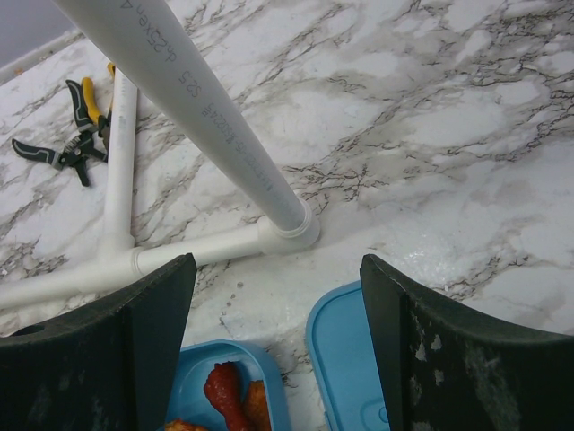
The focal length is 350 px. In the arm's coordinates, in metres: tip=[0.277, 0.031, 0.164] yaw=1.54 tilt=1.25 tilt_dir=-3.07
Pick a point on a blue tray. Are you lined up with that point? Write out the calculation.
Blue tray: pixel (339, 345)
Going straight down, the gripper lands at: (338, 304)
Error right in the image ~ -0.001 m
Error up in the image ~ -0.030 m
Image right, in the arm's axes = (cos(yaw), sin(yaw)) = (cos(1.54), sin(1.54)) = (0.031, 1.000)
Image up, in the arm's axes = (-sin(yaw), cos(yaw)) = (-1.000, 0.031)
Move = error right * image right + error up * image up = -0.001 * (0.031, 1.000) + (-0.030) * (-1.000, 0.031) = (0.030, -0.002) m
Target = tip + move = (0.277, 0.031) + (0.030, -0.002) = (0.307, 0.029) m
Distance to move = sqrt(0.030**2 + (-0.002)**2) = 0.030 m
Lined up (within 0.02 m)? 0.030 >= 0.02, so no
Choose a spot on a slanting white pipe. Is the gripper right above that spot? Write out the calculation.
Slanting white pipe: pixel (140, 35)
Going straight down, the gripper lands at: (338, 304)
Error right in the image ~ -0.012 m
Error up in the image ~ 0.049 m
Image right, in the arm's axes = (cos(yaw), sin(yaw)) = (cos(1.54), sin(1.54)) = (0.031, 1.000)
Image up, in the arm's axes = (-sin(yaw), cos(yaw)) = (-1.000, 0.031)
Move = error right * image right + error up * image up = -0.012 * (0.031, 1.000) + 0.049 * (-1.000, 0.031) = (-0.049, -0.010) m
Target = tip + move = (0.277, 0.031) + (-0.049, -0.010) = (0.228, 0.021) m
Distance to move = sqrt((-0.049)**2 + (-0.010)**2) = 0.050 m
Lined up (within 0.02 m)? 0.050 >= 0.02, so no
